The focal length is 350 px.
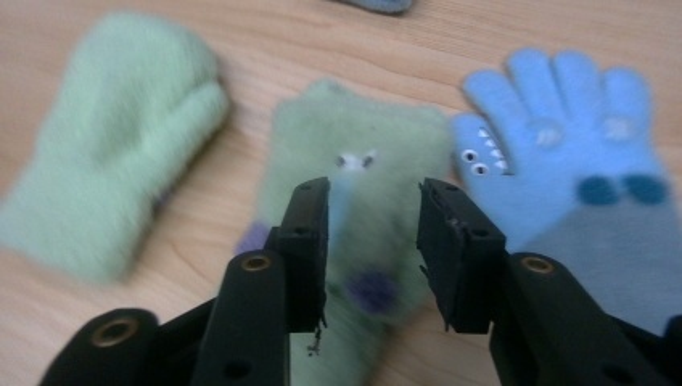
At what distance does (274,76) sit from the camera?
17.1cm

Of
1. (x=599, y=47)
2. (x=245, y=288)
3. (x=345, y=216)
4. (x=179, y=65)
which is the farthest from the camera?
(x=599, y=47)

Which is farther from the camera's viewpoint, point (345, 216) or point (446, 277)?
point (345, 216)

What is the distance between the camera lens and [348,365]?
0.120m

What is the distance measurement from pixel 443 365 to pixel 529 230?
0.057m

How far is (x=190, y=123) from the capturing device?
13.8 centimetres

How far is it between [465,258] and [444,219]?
0.040 ft

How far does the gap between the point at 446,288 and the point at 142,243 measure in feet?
0.405

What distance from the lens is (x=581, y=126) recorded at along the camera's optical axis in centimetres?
13.9

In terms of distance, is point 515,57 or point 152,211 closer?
point 152,211

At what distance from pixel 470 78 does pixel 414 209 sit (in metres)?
0.079

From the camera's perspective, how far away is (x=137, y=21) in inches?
5.94

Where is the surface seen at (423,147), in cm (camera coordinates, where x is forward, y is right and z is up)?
(12.1, 2.9, 1.6)

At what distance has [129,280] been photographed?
0.138 meters

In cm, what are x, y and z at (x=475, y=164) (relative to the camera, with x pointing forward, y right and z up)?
(13.7, 5.3, 1.1)

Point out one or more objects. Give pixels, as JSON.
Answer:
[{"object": "eyes", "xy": [369, 163]}]

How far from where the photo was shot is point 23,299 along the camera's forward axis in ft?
0.453

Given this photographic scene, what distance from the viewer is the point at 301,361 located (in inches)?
4.63
